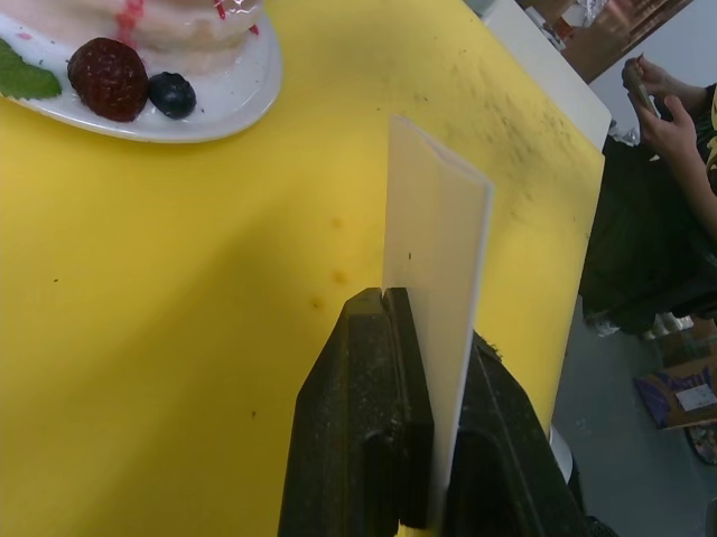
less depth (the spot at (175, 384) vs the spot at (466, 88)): the spot at (175, 384)
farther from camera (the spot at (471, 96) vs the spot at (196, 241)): the spot at (471, 96)
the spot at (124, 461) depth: 96 mm
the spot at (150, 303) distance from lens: 114 mm
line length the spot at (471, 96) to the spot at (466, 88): 7 mm
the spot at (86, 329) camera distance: 103 mm
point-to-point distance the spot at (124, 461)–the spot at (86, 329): 32 mm
